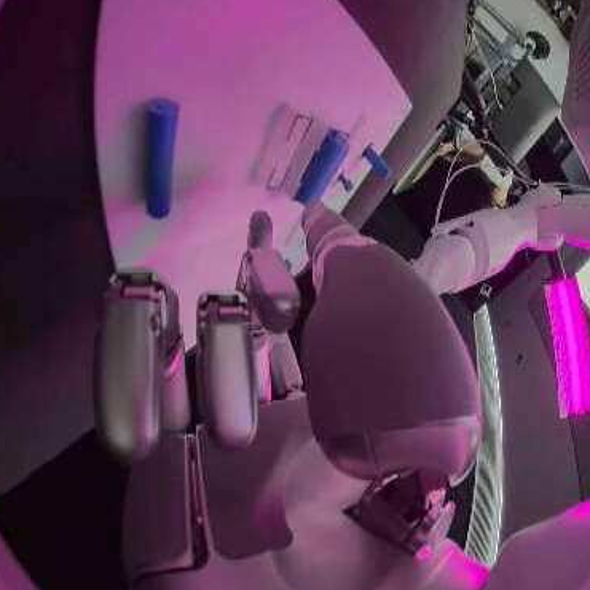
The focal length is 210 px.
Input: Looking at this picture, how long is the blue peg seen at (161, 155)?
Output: 4.8 cm
